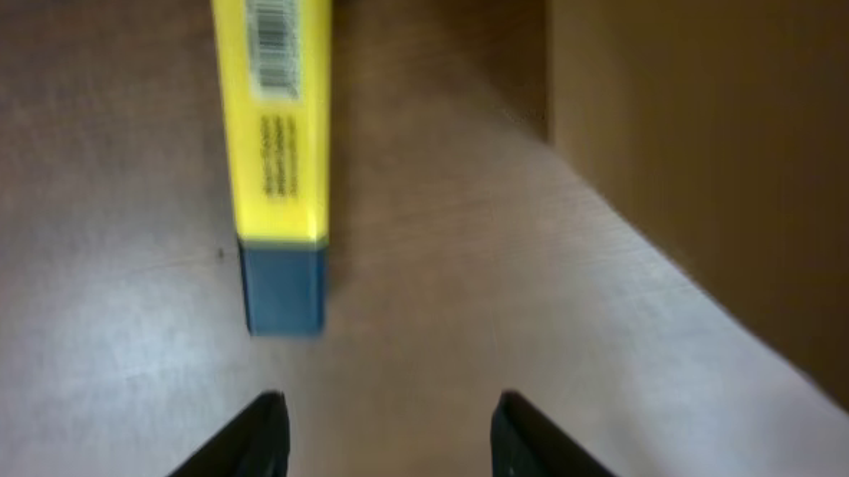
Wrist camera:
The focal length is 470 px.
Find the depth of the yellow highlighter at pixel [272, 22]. Roughly 0.103 m.
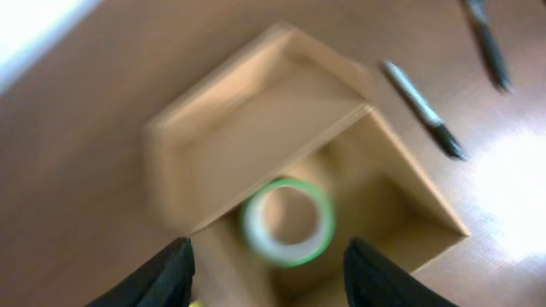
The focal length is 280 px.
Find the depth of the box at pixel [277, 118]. Roughly 0.285 m.
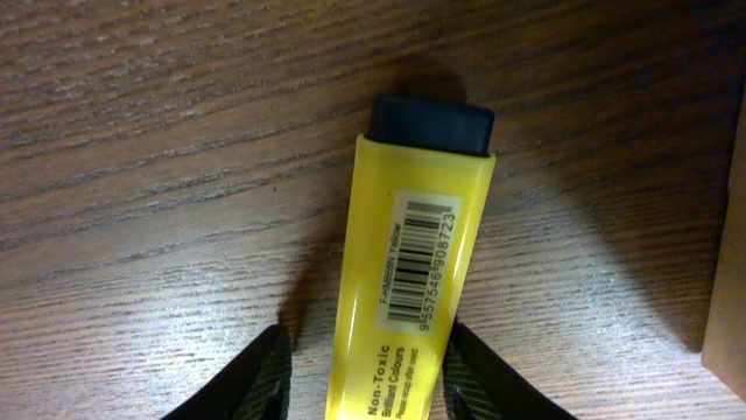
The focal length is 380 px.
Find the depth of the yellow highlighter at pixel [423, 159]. Roughly 0.068 m.
